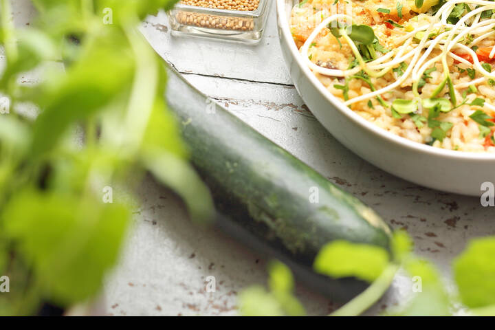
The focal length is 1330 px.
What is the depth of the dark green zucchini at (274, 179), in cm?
76.5
